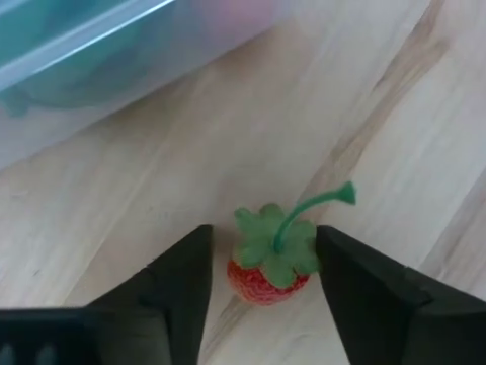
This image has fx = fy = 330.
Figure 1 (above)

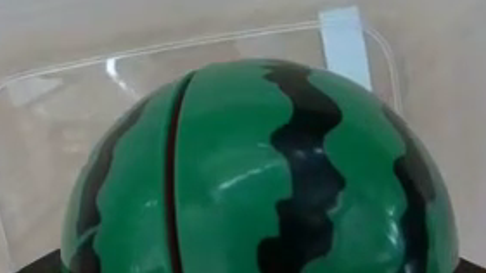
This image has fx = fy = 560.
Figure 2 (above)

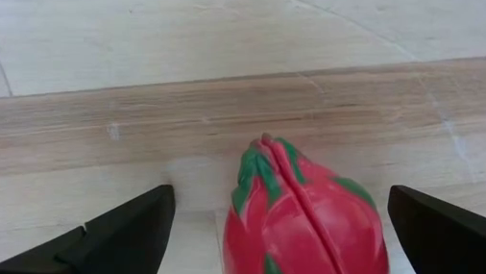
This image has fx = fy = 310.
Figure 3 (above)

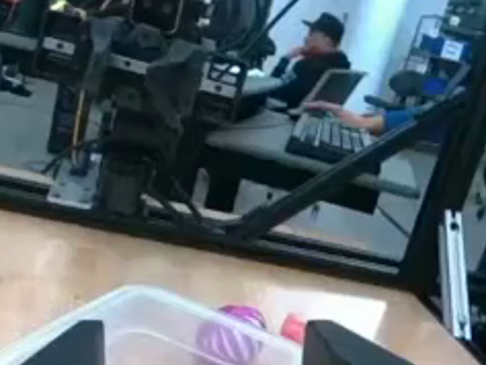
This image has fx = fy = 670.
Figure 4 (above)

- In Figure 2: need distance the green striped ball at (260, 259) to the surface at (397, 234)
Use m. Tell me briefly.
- Looks like 0.019 metres.
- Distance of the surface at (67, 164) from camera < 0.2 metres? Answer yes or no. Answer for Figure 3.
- yes
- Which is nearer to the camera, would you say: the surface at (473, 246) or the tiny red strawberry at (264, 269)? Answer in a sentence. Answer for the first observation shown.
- The tiny red strawberry at (264, 269) is in front.
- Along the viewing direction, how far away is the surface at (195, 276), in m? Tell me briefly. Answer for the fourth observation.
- Around 0.671 metres.
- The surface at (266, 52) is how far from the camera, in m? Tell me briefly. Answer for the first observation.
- Around 0.110 metres.
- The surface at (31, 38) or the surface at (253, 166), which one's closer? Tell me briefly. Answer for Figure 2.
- The surface at (253, 166), it seems.
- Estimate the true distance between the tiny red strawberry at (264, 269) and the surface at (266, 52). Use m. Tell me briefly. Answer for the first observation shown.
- Just about 0.070 metres.
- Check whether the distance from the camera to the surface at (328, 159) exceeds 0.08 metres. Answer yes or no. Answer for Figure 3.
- yes
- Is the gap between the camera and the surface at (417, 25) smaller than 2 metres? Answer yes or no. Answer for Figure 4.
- no
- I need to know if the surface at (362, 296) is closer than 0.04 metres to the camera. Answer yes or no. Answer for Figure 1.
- no
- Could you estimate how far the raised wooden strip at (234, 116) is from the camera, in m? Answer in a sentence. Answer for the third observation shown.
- I'd say 0.101 metres.
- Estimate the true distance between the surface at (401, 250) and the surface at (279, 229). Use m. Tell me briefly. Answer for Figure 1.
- 0.046 metres
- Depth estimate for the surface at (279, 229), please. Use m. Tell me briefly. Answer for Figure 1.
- Roughly 0.095 metres from the viewpoint.
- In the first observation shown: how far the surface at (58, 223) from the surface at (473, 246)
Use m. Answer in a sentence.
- I get 0.139 metres.
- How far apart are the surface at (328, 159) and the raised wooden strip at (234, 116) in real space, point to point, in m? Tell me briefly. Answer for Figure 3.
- Approximately 0.036 metres.
